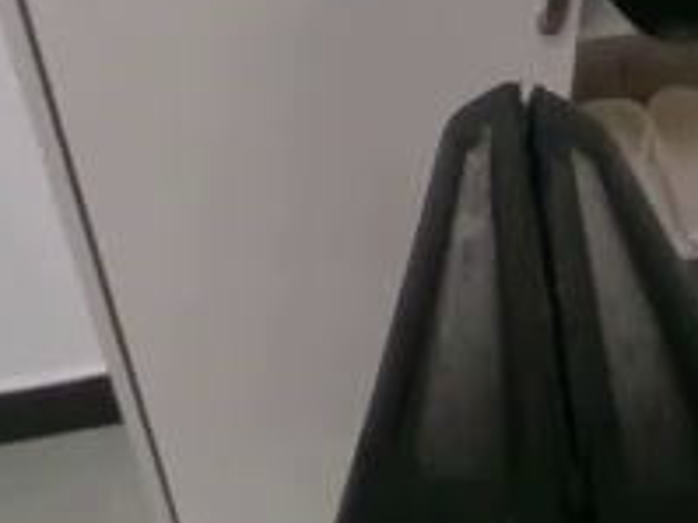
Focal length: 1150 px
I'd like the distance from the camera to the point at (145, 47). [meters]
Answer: The point at (145, 47) sits 0.538 m from the camera.
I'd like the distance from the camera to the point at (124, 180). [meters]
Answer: The point at (124, 180) sits 0.596 m from the camera.
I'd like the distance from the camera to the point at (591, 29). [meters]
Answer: The point at (591, 29) sits 0.686 m from the camera.
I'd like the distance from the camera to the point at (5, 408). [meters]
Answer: The point at (5, 408) sits 1.191 m from the camera.
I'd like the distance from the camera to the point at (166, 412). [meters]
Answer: The point at (166, 412) sits 0.750 m from the camera.
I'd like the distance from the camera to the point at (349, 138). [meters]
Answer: The point at (349, 138) sits 0.612 m from the camera.
